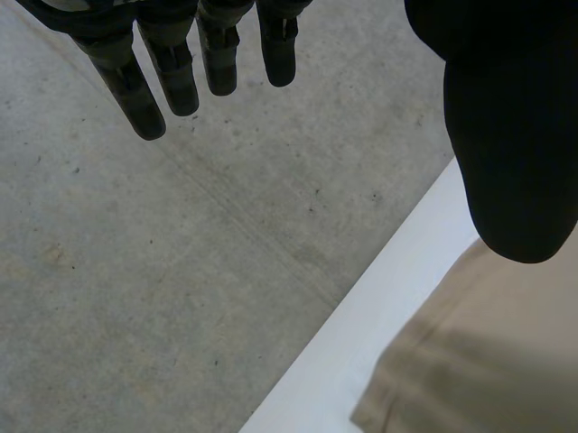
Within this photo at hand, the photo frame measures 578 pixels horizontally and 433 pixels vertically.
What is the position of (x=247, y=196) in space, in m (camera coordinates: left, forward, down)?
(0.076, 0.645, -0.042)

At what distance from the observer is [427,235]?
1.765 feet

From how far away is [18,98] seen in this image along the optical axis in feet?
1.917

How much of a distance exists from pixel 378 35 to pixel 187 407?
81.9 cm

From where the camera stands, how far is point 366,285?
596mm

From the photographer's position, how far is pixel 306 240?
65.5 cm

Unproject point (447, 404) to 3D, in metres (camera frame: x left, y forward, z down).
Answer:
(-0.117, 0.261, 0.138)

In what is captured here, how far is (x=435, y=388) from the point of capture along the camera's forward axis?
0.283 m

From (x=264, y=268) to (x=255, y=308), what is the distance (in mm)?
72

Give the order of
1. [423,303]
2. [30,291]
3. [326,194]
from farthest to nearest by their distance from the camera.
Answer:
[326,194]
[30,291]
[423,303]

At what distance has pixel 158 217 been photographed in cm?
60.3

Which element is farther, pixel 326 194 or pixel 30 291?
pixel 326 194

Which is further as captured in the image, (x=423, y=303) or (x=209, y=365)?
(x=209, y=365)

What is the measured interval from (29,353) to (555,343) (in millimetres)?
649

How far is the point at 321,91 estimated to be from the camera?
0.717 m

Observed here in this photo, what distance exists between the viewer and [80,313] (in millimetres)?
551

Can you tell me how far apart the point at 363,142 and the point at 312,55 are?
0.208 metres

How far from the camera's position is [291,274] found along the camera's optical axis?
0.637 metres

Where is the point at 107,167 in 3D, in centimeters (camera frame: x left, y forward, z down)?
(31.0, 59.8, -8.9)

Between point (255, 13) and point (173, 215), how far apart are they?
443 mm

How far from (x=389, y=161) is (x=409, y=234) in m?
0.183

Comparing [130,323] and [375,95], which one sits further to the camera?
[375,95]

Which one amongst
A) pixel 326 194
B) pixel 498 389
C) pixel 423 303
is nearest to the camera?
pixel 498 389
